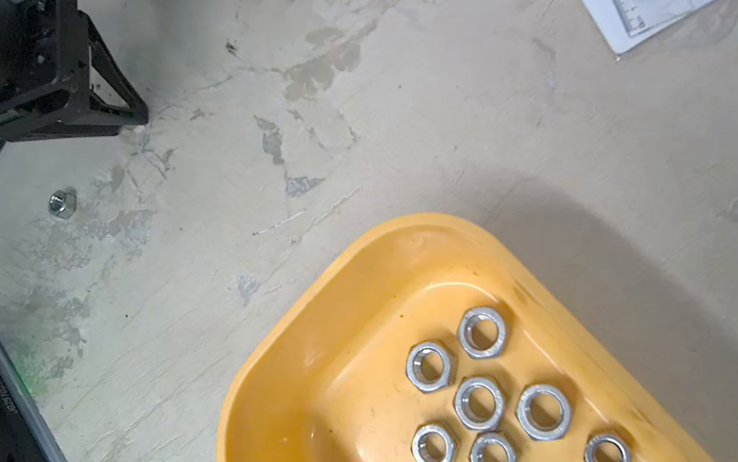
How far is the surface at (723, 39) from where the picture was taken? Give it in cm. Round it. 25
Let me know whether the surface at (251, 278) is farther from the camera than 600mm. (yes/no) no
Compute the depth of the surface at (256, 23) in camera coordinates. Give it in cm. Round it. 38
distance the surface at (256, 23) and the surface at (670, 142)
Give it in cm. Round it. 28
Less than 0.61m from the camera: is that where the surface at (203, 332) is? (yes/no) yes
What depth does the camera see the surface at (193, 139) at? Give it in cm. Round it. 38
